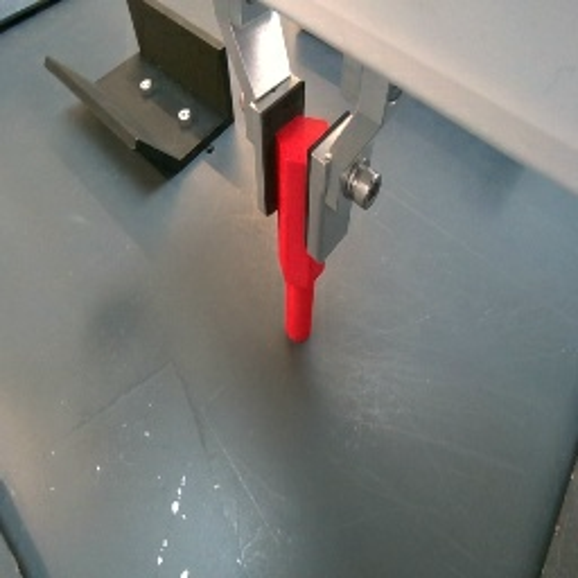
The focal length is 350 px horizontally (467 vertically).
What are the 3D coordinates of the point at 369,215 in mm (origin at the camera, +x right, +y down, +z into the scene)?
(60, -38, 243)

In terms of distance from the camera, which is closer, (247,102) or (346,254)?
(247,102)

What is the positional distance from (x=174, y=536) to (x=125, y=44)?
0.342 metres

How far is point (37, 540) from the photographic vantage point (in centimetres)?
16.4

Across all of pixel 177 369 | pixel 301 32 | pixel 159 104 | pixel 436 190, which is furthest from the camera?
pixel 301 32

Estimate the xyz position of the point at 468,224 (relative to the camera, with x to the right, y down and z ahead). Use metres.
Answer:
(0.126, -0.033, 0.238)

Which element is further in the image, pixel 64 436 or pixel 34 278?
pixel 34 278

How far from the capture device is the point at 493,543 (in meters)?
0.159

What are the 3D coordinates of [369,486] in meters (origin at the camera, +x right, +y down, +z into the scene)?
(0.042, 0.072, 0.170)

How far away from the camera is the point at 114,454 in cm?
17.9

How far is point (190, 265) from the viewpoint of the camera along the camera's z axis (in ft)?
0.751

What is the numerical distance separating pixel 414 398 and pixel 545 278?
110 mm

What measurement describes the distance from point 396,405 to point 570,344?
0.107m

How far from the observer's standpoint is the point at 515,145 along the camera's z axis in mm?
64

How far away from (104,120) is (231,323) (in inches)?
5.54

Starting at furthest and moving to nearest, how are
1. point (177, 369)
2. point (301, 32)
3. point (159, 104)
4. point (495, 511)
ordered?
point (301, 32), point (159, 104), point (177, 369), point (495, 511)

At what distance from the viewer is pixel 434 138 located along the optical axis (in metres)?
0.275

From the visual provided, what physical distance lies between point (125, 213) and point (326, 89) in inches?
7.22

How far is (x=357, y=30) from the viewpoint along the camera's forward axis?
3.02 inches

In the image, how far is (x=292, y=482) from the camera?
0.564 feet

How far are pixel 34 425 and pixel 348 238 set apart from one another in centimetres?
20.0

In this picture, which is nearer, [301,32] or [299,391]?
[299,391]

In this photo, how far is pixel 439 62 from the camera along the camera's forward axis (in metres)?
0.068
